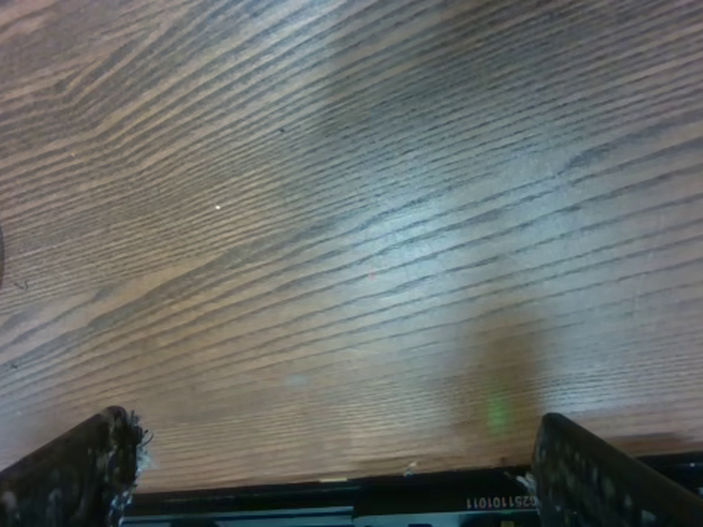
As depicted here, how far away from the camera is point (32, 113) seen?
186 millimetres

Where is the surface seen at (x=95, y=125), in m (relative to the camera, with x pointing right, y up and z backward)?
(-0.102, 0.055, -0.186)

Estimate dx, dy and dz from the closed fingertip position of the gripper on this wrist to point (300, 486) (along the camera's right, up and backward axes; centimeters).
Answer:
(-3.6, -13.2, -25.9)

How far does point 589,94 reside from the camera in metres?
0.15

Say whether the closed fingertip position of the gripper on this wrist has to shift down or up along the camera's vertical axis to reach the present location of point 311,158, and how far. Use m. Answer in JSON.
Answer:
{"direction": "up", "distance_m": 0.075}

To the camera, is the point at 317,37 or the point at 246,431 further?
the point at 246,431

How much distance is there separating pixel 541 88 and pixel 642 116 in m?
0.04

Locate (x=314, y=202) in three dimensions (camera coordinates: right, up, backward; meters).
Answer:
(-0.015, 0.025, -0.195)

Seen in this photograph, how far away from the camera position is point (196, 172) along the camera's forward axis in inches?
7.62

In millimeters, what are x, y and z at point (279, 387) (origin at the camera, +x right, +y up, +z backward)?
(-43, -73, -279)

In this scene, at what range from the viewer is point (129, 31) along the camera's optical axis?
0.529ft

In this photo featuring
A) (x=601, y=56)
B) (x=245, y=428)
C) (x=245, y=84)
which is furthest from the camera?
(x=245, y=428)

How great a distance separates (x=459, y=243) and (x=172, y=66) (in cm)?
12.9

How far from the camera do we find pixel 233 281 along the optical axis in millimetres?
230

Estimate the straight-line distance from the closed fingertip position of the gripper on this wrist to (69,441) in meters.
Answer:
0.05

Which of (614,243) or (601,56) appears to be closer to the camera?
(601,56)

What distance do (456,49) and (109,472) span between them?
0.483 feet

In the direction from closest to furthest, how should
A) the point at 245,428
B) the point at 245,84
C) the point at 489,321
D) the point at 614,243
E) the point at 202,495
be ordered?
the point at 245,84
the point at 614,243
the point at 489,321
the point at 245,428
the point at 202,495

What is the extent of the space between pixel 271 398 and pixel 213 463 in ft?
0.36

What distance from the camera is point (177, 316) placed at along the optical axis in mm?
252

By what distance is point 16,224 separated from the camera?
22.6cm

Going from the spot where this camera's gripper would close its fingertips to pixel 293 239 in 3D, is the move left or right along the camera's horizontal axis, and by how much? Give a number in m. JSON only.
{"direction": "left", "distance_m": 0.023}

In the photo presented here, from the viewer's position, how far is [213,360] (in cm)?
27.2

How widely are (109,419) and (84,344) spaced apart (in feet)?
0.76

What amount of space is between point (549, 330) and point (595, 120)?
0.10 m

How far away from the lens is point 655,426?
0.25 meters

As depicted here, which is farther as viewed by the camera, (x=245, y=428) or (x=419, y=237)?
(x=245, y=428)
